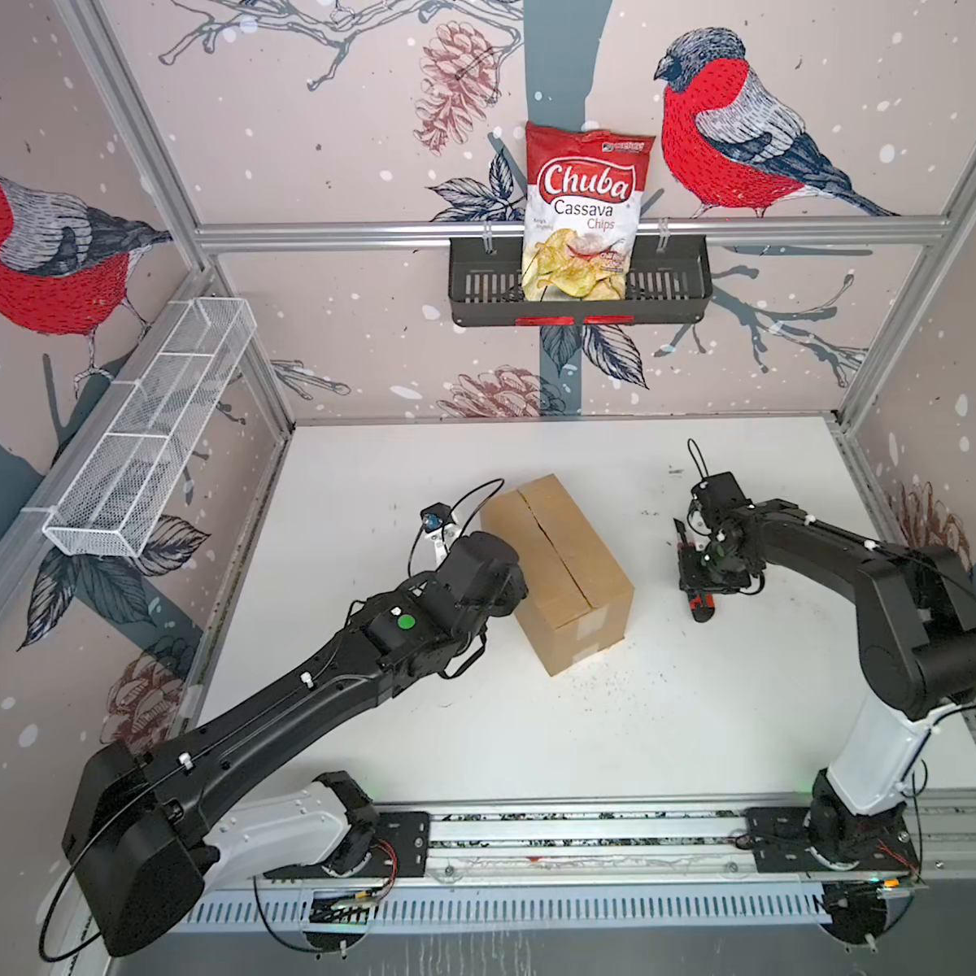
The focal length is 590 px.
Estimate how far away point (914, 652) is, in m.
0.493
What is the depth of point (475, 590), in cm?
57.8
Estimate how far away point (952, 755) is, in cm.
81.2
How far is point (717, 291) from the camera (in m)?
1.067
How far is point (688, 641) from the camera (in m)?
0.928
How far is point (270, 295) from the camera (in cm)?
106.4
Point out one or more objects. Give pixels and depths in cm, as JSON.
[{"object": "Chuba cassava chips bag", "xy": [566, 261], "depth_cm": 89.0}, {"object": "aluminium base rail", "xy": [594, 845], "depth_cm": 75.6}]
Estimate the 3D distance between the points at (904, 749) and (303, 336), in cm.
110.3
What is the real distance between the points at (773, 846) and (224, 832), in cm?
63.2
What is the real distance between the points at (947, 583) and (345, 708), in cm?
52.8
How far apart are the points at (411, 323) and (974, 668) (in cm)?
96.1
